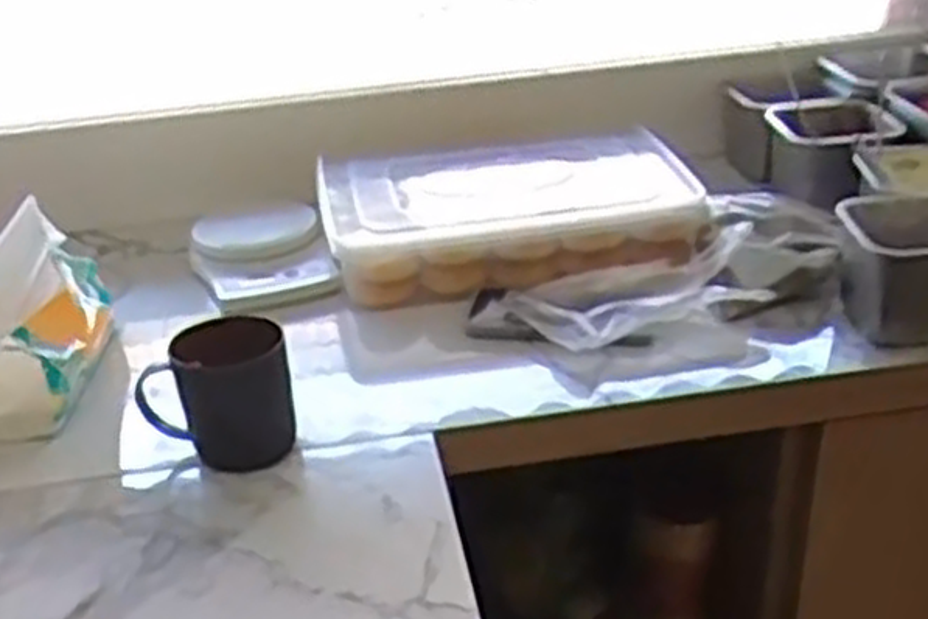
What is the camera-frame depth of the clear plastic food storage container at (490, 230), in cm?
115.2
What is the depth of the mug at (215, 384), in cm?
86.5
